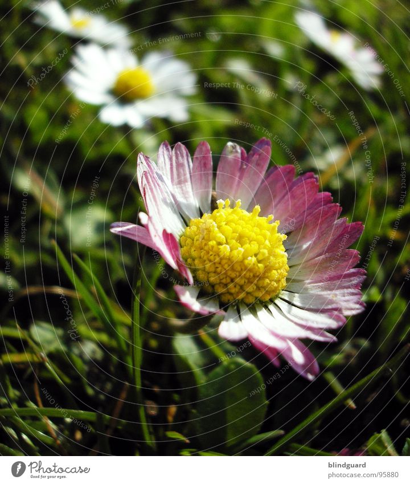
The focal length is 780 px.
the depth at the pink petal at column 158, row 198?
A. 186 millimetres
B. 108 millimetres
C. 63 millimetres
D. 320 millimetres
C
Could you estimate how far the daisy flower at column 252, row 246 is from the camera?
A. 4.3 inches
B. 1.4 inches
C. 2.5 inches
C
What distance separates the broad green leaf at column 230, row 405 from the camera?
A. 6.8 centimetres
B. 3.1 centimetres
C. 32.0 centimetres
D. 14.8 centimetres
A
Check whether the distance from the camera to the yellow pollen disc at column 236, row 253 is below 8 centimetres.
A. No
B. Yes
B
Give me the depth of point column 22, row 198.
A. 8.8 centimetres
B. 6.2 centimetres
A
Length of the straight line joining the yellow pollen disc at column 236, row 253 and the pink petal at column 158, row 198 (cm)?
0.8 centimetres
